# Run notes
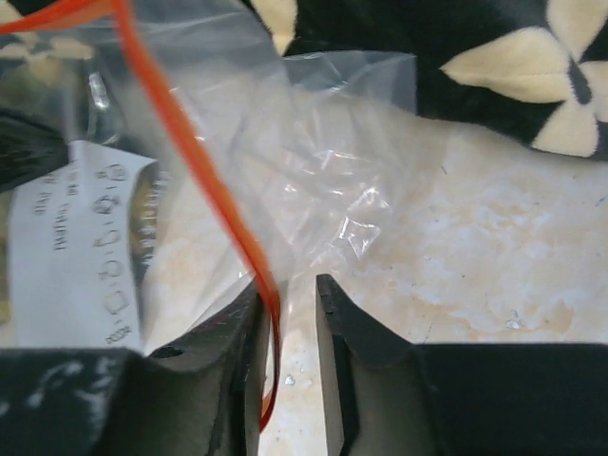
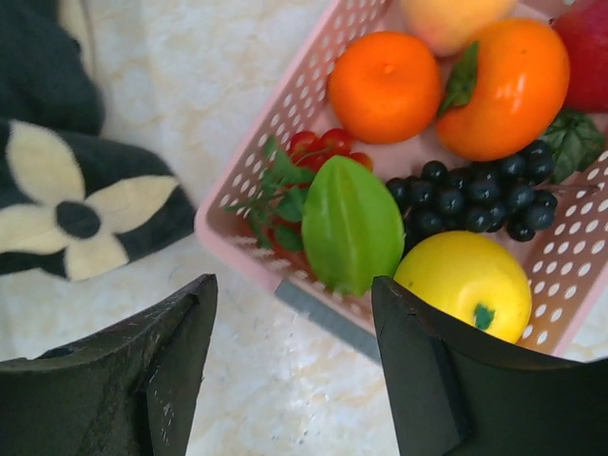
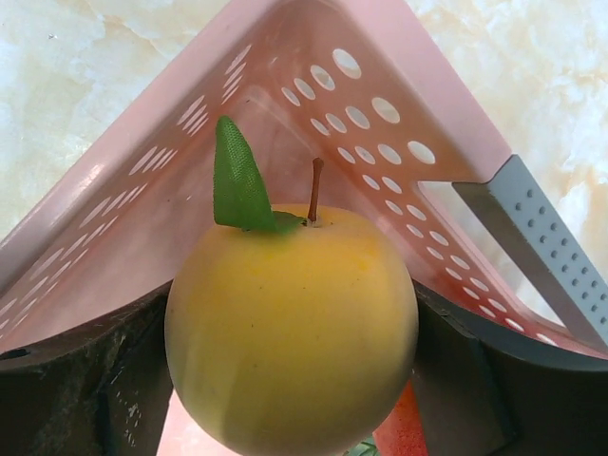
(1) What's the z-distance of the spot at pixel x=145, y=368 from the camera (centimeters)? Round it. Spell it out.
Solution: Ten centimetres.
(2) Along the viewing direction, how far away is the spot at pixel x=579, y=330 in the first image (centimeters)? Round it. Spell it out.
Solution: Twenty-three centimetres.
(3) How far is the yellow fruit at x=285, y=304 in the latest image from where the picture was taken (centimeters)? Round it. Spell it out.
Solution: Nine centimetres.
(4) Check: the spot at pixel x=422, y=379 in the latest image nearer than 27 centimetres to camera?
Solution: Yes.
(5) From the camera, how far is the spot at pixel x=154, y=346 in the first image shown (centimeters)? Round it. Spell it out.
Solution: Thirty-seven centimetres.
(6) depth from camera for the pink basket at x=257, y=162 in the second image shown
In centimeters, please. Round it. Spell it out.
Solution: Twenty-four centimetres.
